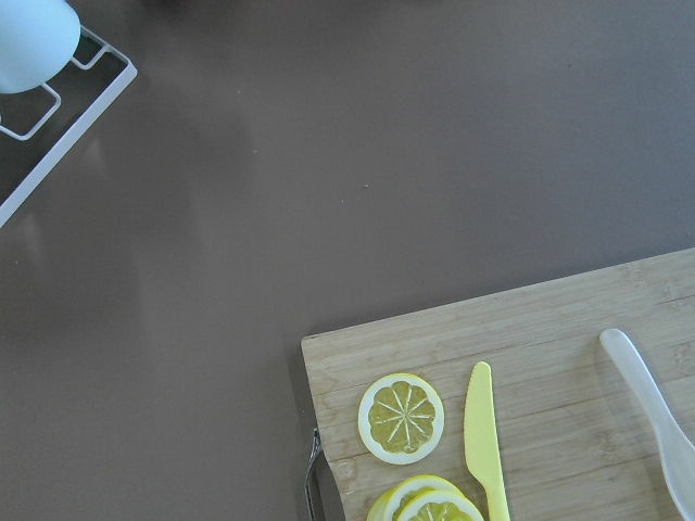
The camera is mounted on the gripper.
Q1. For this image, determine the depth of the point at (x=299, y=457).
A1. 35.0 cm

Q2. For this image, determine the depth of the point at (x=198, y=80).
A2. 40.4 cm

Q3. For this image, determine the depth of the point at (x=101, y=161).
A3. 39.0 cm

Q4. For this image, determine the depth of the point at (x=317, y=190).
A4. 38.8 cm

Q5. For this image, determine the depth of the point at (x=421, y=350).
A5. 35.1 cm

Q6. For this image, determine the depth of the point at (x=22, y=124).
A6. 38.5 cm

